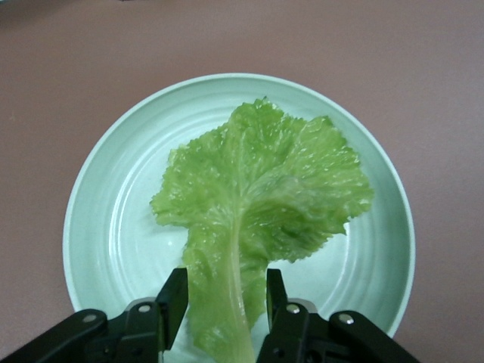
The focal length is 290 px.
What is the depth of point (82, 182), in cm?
16.6
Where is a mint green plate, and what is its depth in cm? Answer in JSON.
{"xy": [107, 228], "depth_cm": 17.2}
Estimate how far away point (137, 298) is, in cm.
16.2
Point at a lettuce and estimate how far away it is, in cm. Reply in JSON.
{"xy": [259, 212], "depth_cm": 17.3}
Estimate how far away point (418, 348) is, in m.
0.17
